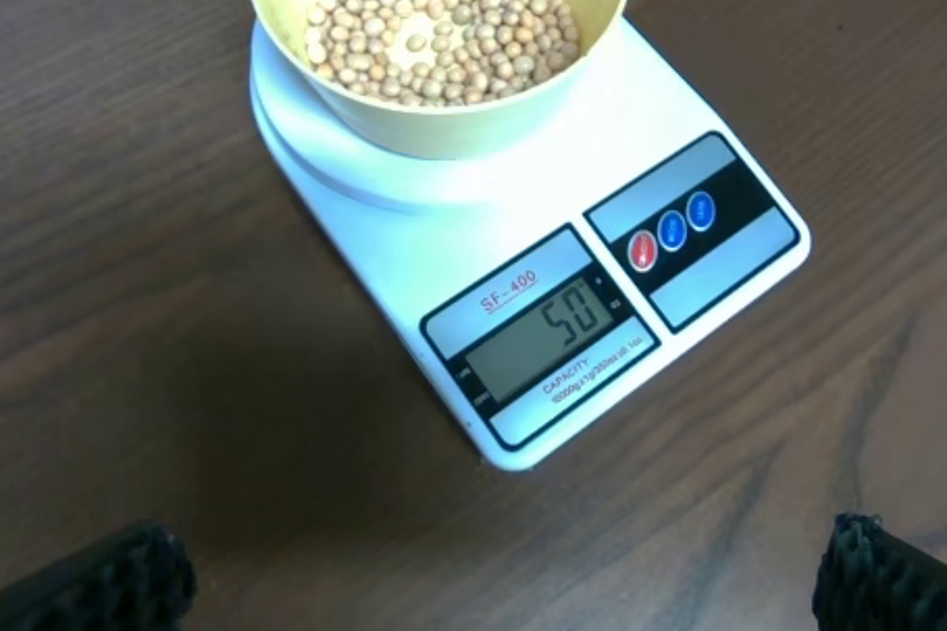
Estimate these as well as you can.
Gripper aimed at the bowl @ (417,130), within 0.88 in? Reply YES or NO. NO
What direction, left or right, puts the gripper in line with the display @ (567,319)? For the display @ (567,319), it's right.
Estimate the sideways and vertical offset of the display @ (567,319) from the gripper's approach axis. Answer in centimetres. Move 2 cm to the right and 3 cm down.
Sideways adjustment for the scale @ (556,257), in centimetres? 2 cm to the right, more or less.
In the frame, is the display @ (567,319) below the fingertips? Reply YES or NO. NO.
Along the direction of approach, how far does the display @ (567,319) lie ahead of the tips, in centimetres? Around 15 cm forward.
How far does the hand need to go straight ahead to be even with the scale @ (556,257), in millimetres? It's 160 mm.
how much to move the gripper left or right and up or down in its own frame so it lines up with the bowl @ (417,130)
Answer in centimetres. The sideways and vertical offset from the gripper's axis to the bowl @ (417,130) is 3 cm to the left and 3 cm up.
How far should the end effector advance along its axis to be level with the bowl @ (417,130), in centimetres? The bowl @ (417,130): 15 cm.
